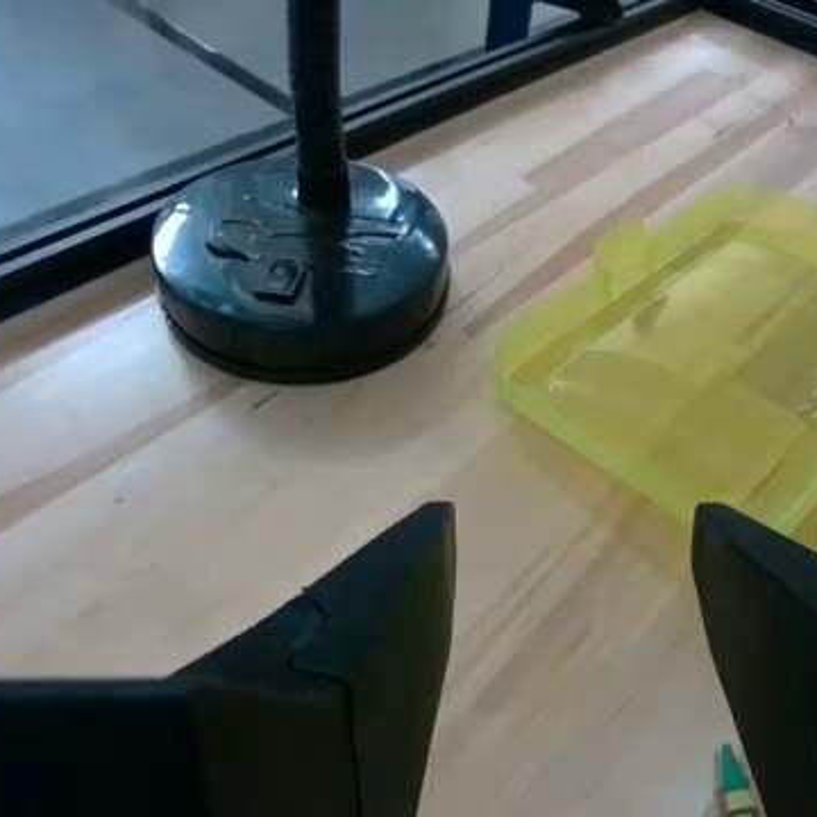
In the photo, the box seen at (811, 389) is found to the right of the gripper.
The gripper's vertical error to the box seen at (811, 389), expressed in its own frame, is 4.6 cm down.
